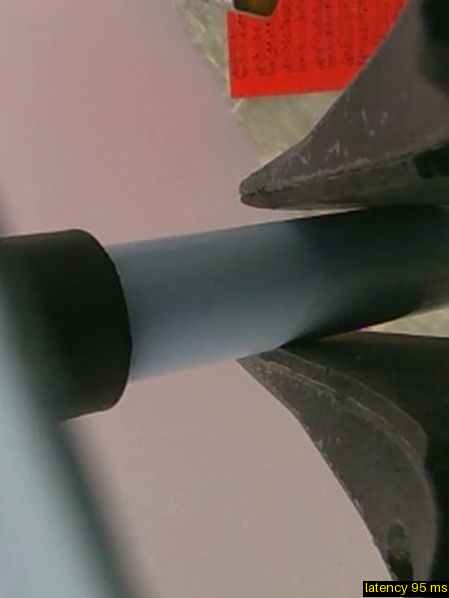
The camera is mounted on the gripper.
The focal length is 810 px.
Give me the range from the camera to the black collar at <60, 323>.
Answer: ~9.6 centimetres
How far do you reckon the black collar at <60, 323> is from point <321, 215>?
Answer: ~5.0 centimetres
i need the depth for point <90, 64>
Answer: ~75.2 centimetres
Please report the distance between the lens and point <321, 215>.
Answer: ~12.8 centimetres
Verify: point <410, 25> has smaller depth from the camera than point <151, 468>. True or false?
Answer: True
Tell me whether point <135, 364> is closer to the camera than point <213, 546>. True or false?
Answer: True
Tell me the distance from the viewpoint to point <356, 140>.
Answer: ~9.0 centimetres
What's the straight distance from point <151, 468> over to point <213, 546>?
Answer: ~6.6 centimetres
